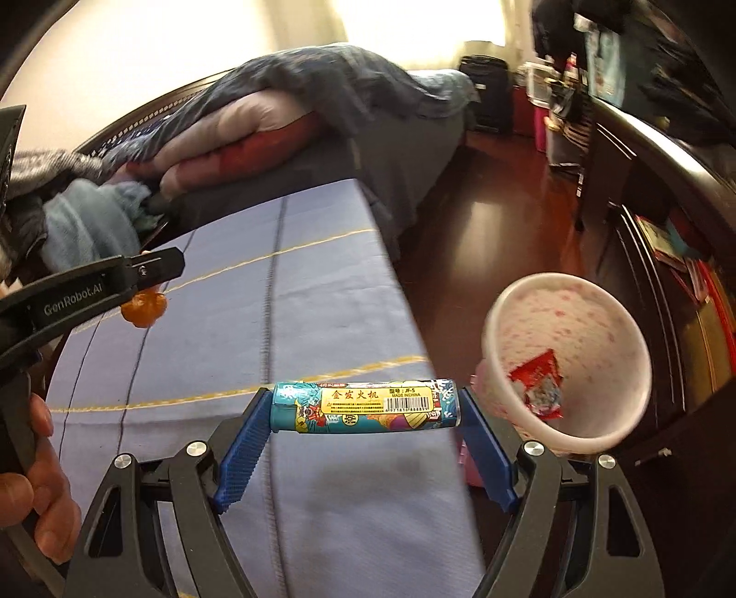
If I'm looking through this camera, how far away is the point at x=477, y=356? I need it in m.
0.713 m
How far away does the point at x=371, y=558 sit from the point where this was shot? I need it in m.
0.105 m
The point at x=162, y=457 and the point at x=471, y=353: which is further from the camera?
the point at x=471, y=353
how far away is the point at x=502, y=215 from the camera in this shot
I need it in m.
1.110 m
